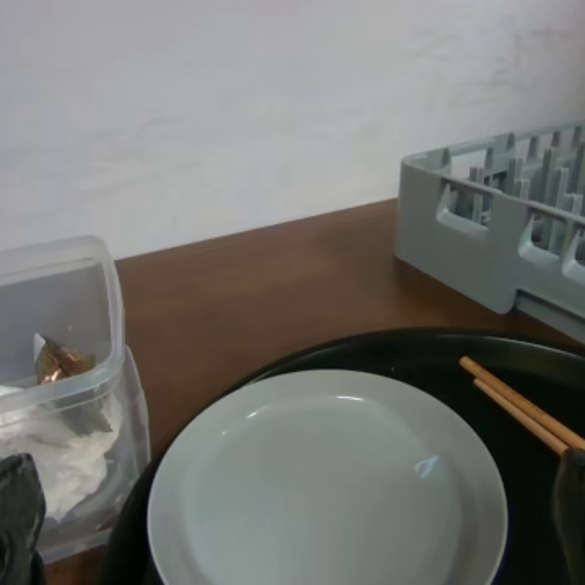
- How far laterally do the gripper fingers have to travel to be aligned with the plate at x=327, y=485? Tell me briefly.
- 1.5 centimeters right or so.
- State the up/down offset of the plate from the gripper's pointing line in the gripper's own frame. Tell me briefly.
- Roughly 16.1 centimeters down.
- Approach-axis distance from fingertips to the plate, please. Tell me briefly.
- 15.5 centimeters in the pointing direction.
